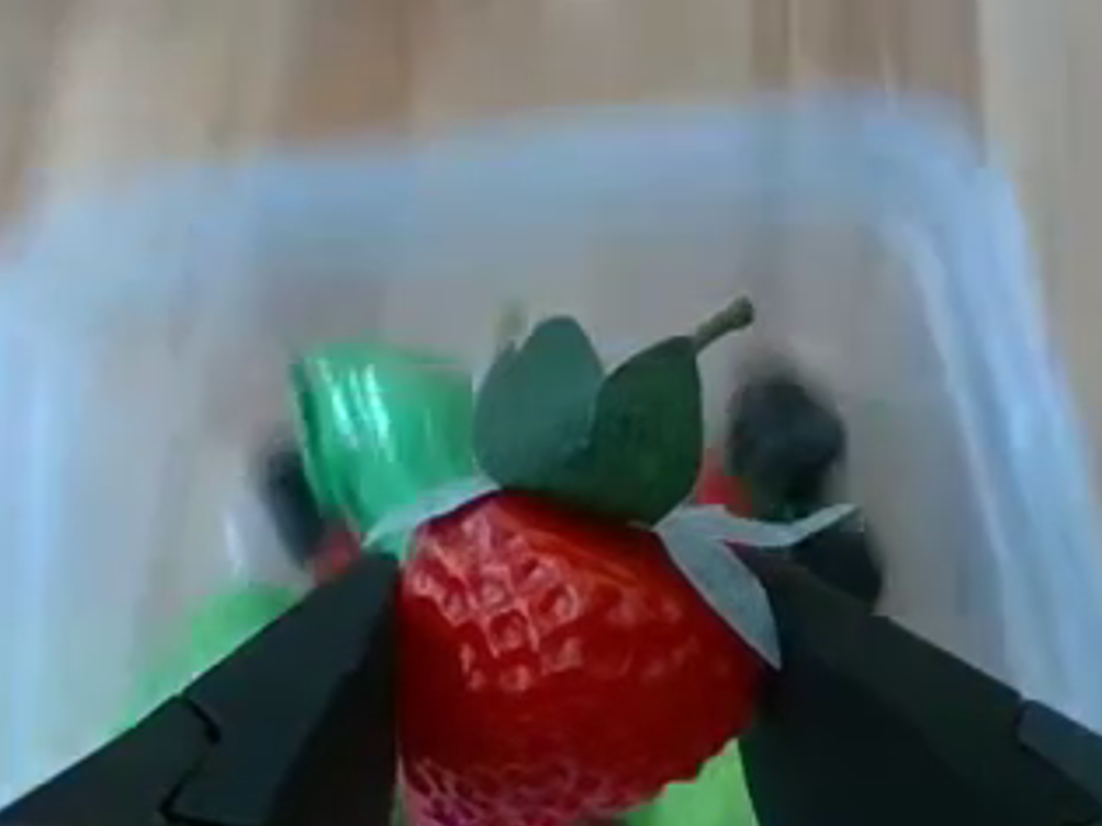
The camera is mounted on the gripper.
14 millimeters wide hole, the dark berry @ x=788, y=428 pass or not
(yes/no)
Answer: No
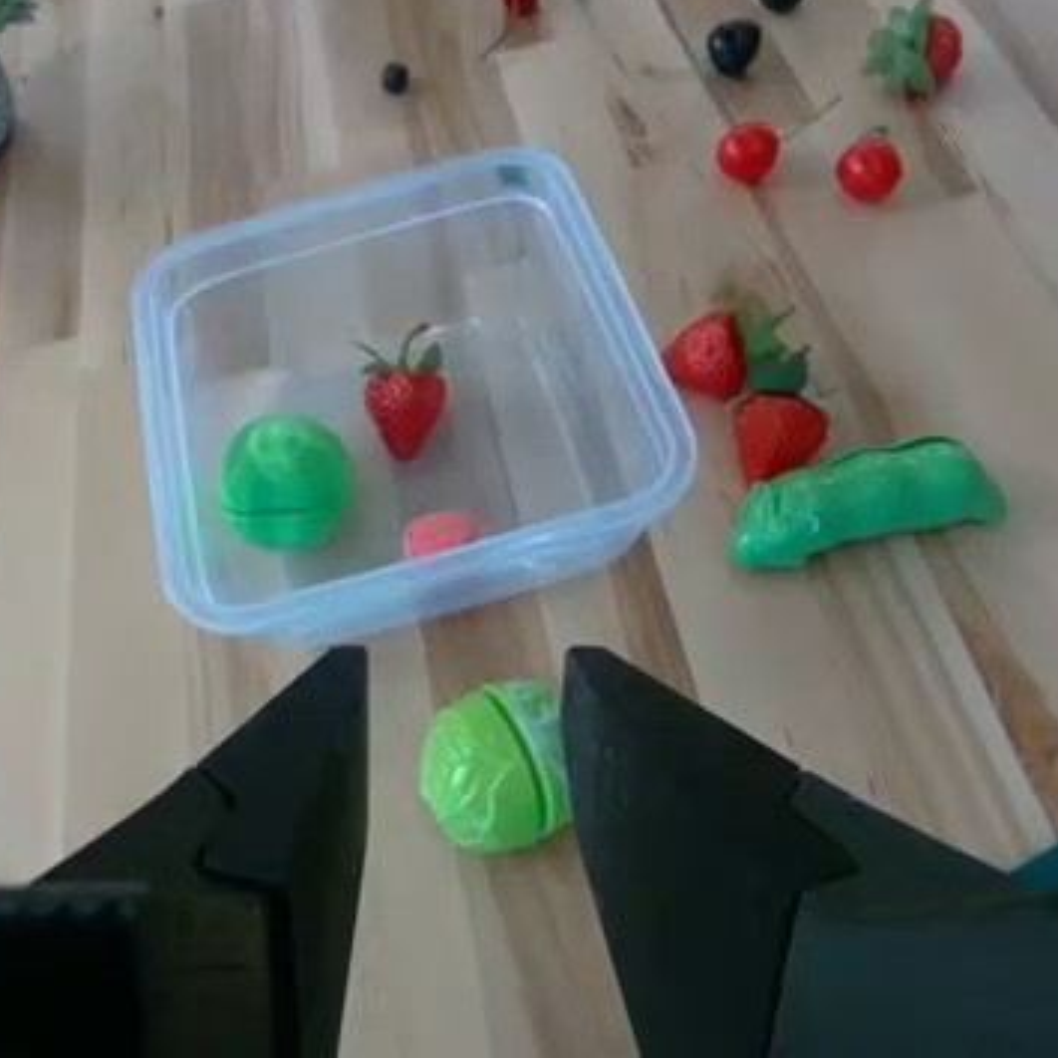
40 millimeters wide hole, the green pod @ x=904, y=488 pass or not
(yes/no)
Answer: Yes
